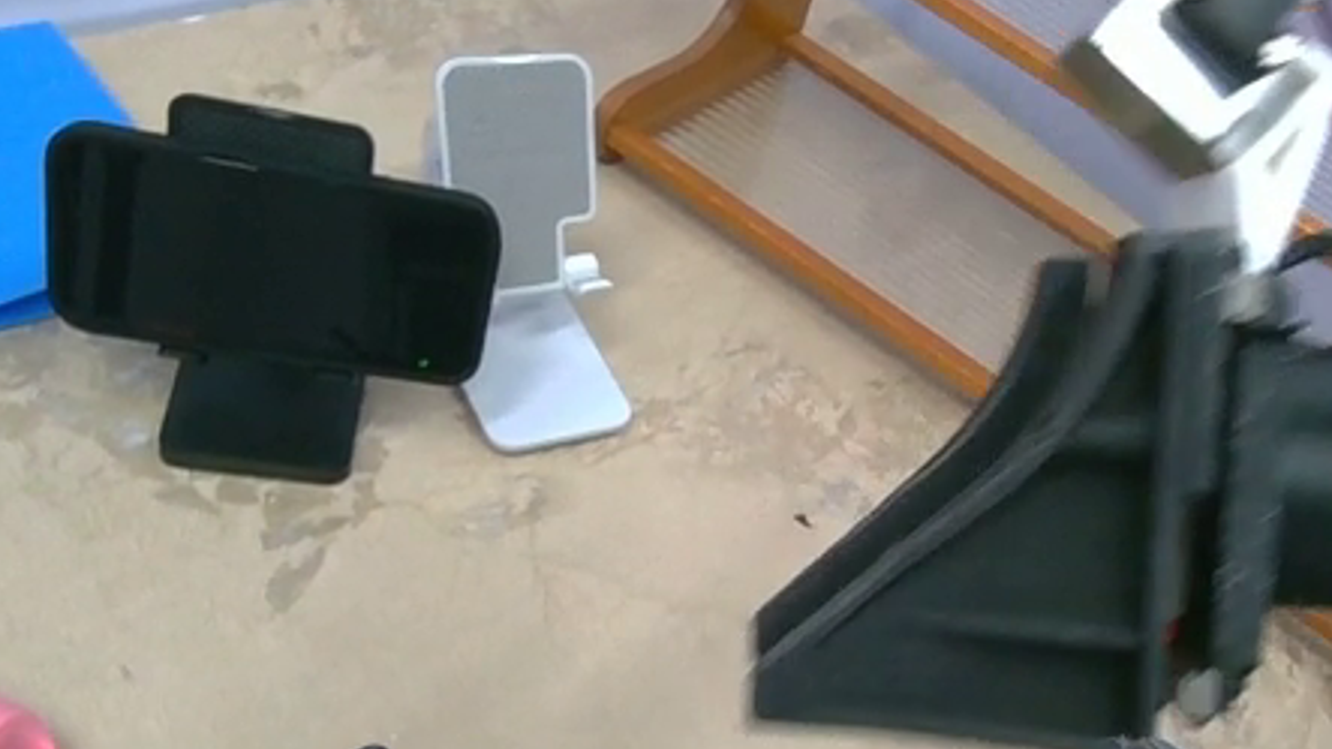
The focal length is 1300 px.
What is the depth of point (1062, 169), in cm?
81.8
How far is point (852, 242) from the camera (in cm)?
70.6
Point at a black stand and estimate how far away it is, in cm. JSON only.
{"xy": [257, 413], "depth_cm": 50.5}
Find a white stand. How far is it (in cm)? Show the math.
Position in the image: (512, 136)
Endpoints: (503, 59), (549, 447)
Size in pixels = sqrt((549 - 503)**2 + (447 - 59)**2) = 391 px
Physical size ~ 15.5 cm
Distance = focal length * physical size / size in pixels = 1300 * 15.5 / 391 = 51.5 cm
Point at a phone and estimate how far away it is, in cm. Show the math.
Position in the image: (220, 257)
Endpoints: (245, 354), (282, 162)
Size in pixels = sqrt((282 - 245)**2 + (354 - 162)**2) = 196 px
Physical size ~ 7.2 cm
Distance = focal length * physical size / size in pixels = 1300 * 7.2 / 196 = 47.8 cm
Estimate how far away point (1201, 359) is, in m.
0.235
